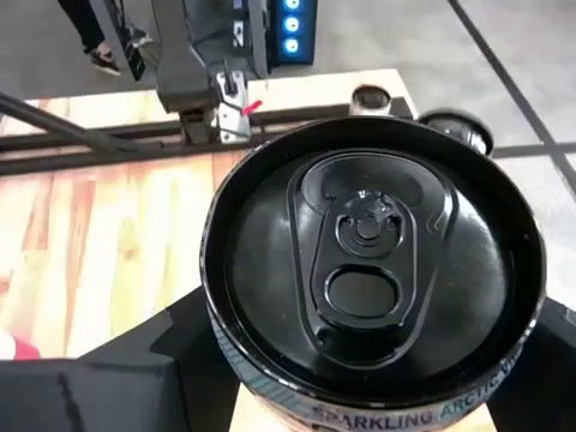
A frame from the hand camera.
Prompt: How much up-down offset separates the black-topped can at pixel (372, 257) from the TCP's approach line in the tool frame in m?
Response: 0.020 m up.

